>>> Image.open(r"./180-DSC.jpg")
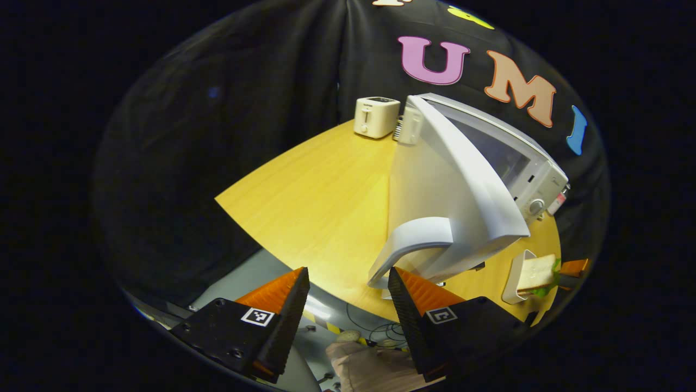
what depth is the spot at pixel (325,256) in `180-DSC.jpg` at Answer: Approx. 11.2 inches
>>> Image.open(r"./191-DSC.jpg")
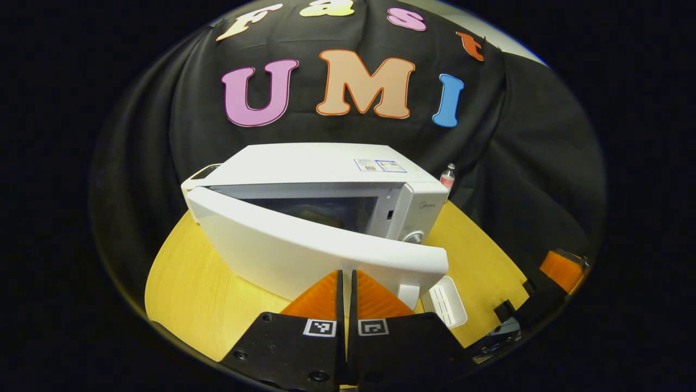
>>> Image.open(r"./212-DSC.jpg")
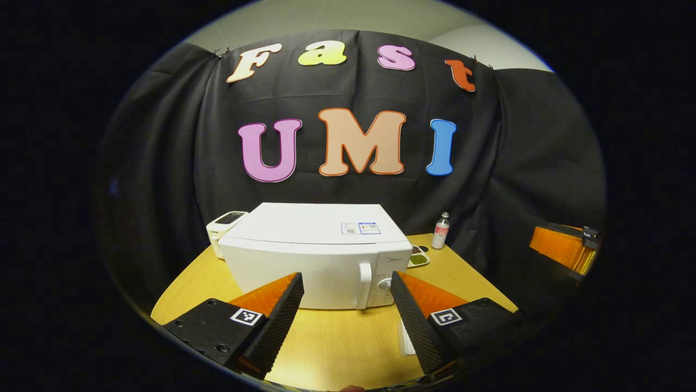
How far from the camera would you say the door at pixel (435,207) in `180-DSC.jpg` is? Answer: Approx. 5.5 inches
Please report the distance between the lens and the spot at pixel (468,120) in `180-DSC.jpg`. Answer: Approx. 9.6 inches
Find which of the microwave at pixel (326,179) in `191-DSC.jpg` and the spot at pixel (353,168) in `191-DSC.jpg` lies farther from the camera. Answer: The spot at pixel (353,168) in `191-DSC.jpg`
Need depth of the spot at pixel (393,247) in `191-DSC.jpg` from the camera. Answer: Approx. 5.4 inches
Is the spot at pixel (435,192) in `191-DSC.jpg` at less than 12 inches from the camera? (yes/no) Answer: Yes
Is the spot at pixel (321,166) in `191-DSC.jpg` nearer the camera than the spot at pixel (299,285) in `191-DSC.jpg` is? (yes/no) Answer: No
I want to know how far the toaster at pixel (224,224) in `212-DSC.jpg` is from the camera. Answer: Approx. 20.9 inches
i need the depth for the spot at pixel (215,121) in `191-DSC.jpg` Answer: Approx. 18.6 inches
